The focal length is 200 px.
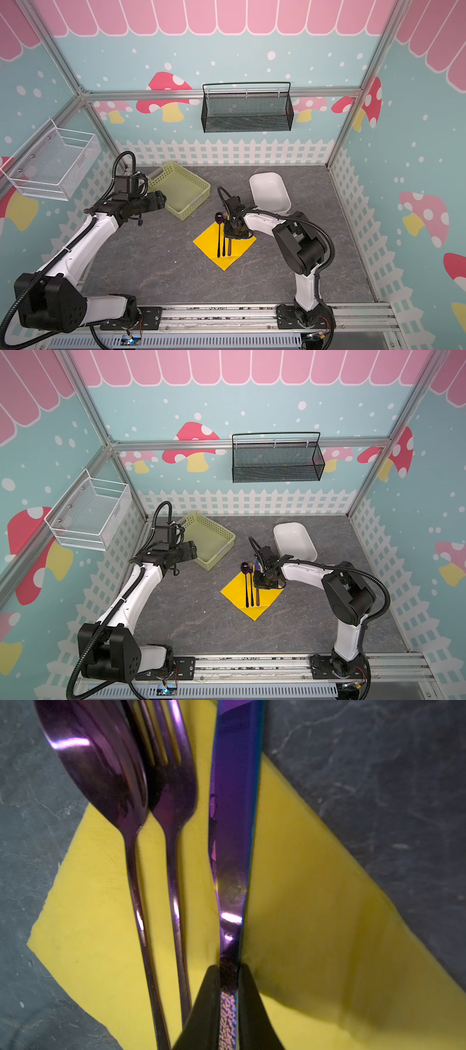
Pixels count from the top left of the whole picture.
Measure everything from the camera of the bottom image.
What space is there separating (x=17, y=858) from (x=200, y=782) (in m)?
0.147

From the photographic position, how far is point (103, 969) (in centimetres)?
13.1

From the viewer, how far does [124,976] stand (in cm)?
12.7

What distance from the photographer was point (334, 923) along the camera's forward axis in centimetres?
7.6

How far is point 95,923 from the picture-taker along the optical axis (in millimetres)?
121

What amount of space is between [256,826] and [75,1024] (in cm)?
22.7

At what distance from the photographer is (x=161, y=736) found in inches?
2.71

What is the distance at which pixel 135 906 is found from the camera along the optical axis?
0.339 feet

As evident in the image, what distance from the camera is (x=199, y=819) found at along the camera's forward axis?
78 millimetres

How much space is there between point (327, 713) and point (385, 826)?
3.8 centimetres

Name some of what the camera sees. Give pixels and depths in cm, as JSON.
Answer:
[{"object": "knife", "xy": [232, 836], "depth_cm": 7.5}]

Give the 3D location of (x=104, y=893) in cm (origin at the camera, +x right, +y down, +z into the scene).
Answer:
(-7.4, 1.0, 11.1)

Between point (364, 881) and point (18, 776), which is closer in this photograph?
point (364, 881)

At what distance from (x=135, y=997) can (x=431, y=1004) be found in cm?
15.2

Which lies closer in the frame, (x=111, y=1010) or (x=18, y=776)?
(x=18, y=776)

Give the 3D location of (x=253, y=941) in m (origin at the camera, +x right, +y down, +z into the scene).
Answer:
(0.009, 0.027, 0.089)

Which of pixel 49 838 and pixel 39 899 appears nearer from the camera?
pixel 49 838

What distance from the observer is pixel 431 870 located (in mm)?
64
